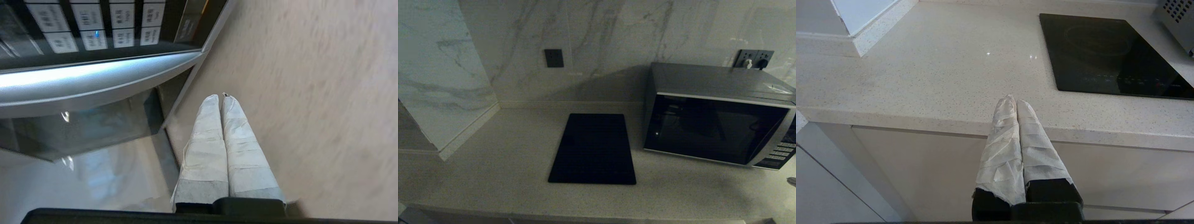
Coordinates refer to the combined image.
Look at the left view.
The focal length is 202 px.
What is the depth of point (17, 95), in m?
0.14
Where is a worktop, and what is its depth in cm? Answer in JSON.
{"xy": [311, 93], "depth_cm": 15.7}
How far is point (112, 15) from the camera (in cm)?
13.6
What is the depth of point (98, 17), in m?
0.13
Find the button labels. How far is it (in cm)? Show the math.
Pixel: (90, 25)
Edges: (75, 18), (101, 13)
Apparent span = √((101 − 75)² + (18 − 13)²) = 26 px
Real span ≈ 1.6 cm
Distance = focal length × real span / apparent span = 202 × 1.6 / 26 = 12.4 cm
